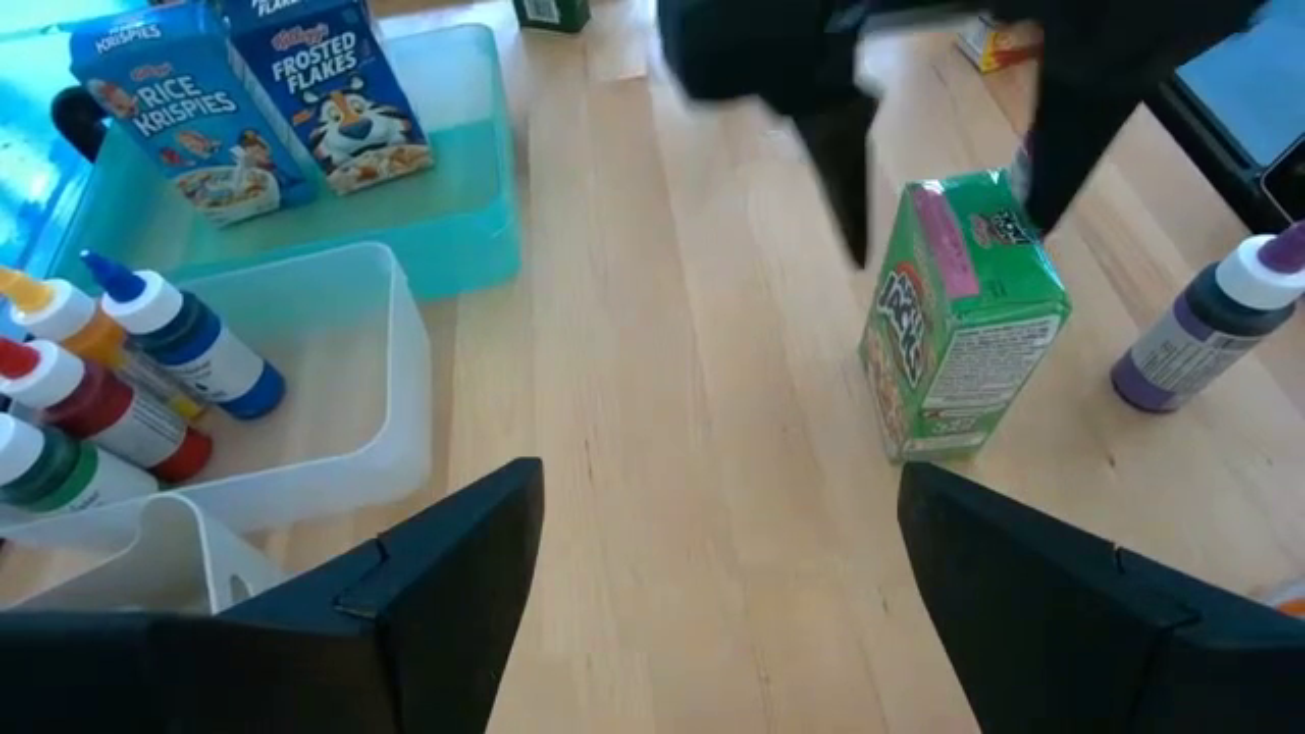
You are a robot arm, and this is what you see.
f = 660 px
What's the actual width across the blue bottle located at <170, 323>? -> 33 mm.
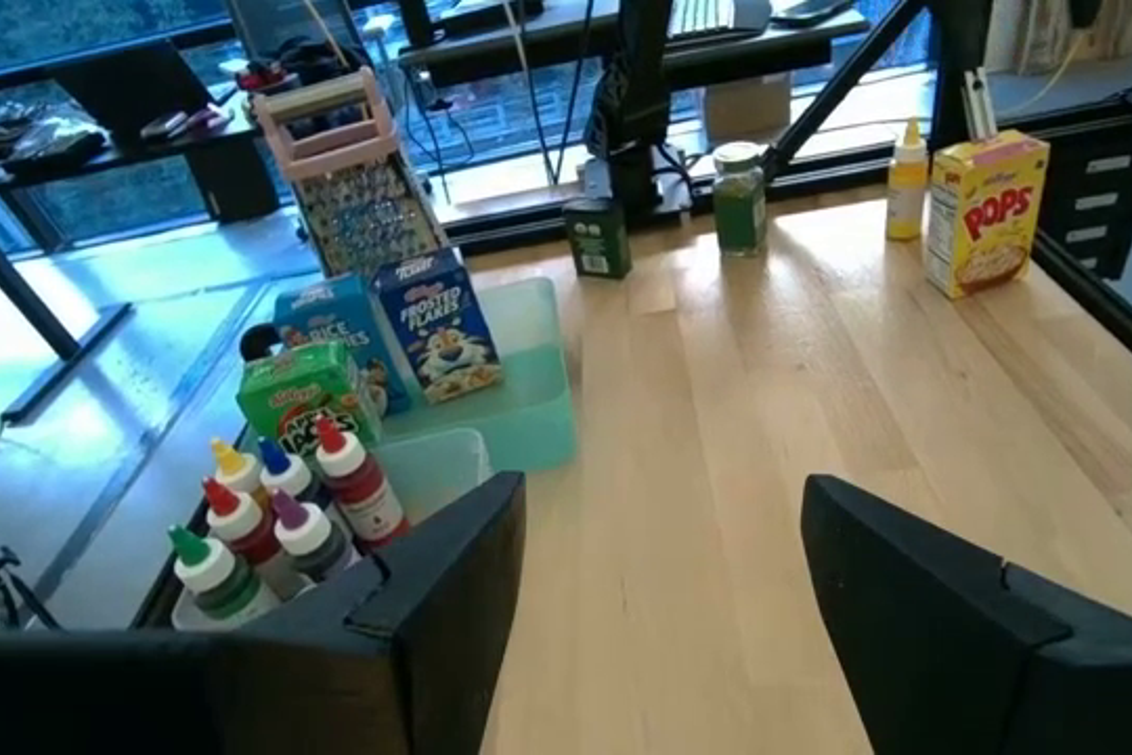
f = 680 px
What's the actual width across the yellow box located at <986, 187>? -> 83 mm.
